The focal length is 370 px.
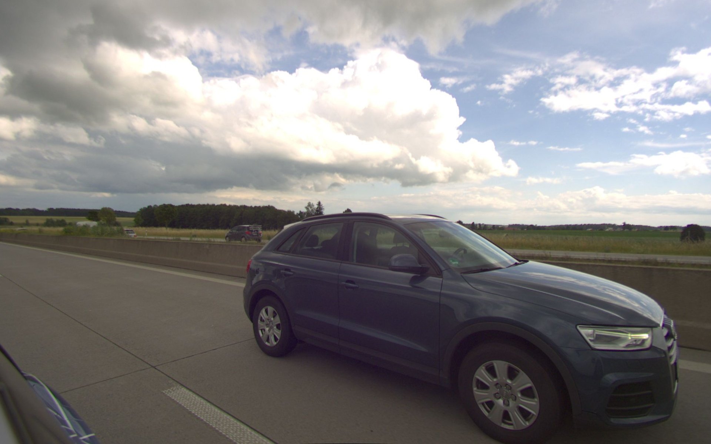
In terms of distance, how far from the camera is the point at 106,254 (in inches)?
717

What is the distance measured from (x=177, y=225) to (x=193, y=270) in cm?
649

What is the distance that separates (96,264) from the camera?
15.1m

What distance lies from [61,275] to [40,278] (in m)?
0.60

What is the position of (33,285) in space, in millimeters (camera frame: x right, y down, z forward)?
(-8261, 1634, 9655)

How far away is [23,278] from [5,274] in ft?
6.20

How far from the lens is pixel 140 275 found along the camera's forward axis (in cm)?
1134

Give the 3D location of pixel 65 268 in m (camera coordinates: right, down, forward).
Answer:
(-10.54, 1.71, 13.68)

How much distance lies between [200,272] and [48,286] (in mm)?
3821

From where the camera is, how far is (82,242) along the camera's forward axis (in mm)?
21327

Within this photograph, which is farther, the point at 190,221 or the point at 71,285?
the point at 71,285

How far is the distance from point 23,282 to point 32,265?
6223 mm

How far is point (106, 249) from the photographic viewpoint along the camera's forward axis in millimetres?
18410

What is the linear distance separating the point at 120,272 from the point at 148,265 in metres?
2.13

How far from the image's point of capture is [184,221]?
6.14 metres

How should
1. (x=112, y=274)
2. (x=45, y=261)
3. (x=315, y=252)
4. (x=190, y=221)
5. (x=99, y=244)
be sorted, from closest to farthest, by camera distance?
1. (x=315, y=252)
2. (x=190, y=221)
3. (x=112, y=274)
4. (x=45, y=261)
5. (x=99, y=244)

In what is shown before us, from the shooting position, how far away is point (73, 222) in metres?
26.7

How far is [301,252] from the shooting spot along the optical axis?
5.32 metres

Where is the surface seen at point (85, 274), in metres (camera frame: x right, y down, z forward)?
(-8.35, 1.66, 11.68)

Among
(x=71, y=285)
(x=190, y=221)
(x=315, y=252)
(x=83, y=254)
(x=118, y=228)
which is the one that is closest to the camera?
(x=315, y=252)

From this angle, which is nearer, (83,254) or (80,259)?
(80,259)

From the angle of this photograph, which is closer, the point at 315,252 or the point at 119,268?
the point at 315,252

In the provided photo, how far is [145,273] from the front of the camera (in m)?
11.9
